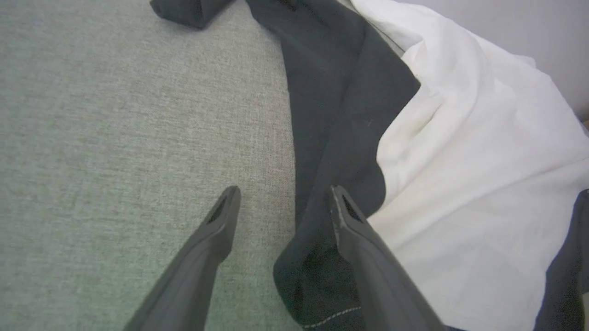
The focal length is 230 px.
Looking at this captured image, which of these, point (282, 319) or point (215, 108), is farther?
point (215, 108)

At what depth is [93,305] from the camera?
87 millimetres

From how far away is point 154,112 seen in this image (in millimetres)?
124

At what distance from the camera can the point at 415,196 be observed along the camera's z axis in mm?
138

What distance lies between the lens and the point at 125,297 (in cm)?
9.1

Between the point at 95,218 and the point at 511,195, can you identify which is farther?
the point at 511,195

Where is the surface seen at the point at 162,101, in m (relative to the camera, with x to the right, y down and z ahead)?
(-0.074, -0.034, 0.128)

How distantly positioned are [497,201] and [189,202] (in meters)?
0.209

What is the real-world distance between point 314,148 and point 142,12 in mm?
163

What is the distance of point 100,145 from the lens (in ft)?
0.360

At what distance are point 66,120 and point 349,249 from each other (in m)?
0.147

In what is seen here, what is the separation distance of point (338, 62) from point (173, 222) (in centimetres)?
15.2

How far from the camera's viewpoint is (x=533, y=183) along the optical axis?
17.7 centimetres

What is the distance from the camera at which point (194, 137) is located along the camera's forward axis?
124 millimetres

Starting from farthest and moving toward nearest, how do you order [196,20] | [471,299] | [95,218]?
1. [196,20]
2. [471,299]
3. [95,218]

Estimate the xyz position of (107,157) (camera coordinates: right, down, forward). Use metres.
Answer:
(-0.089, -0.001, 0.108)

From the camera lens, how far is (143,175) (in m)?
0.109

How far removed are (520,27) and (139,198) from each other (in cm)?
80.3

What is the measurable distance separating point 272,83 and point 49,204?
0.133 meters

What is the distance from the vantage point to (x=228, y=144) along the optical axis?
12.7 centimetres

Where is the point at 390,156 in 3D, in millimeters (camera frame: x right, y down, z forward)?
(61, -2, 139)

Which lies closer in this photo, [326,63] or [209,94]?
[209,94]

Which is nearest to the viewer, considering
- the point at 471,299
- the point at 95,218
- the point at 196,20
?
the point at 95,218
